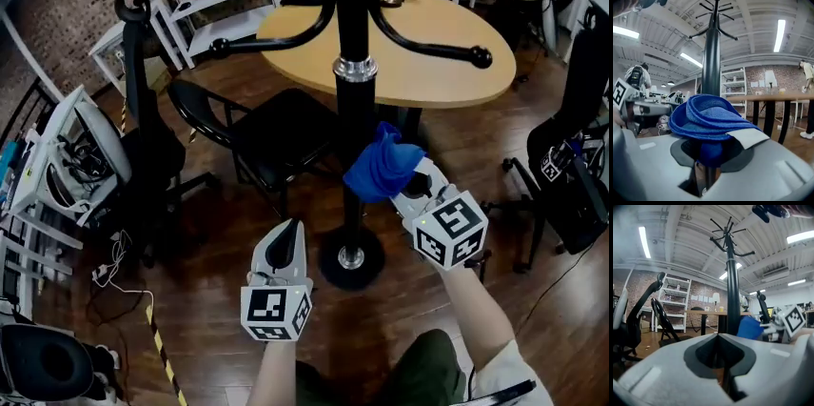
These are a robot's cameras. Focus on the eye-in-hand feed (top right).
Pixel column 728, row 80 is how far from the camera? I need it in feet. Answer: Its depth is about 8.7 feet.
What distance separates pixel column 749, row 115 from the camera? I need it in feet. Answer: It's about 6.9 feet away.
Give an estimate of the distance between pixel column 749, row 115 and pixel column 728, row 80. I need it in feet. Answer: I'd say 5.9 feet.
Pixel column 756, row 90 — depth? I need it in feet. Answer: Looks like 6.5 feet.
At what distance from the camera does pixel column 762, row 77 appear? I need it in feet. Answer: Somewhere near 6.0 feet.
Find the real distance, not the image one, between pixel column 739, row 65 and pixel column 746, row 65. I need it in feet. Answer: About 0.9 feet, straight-line.
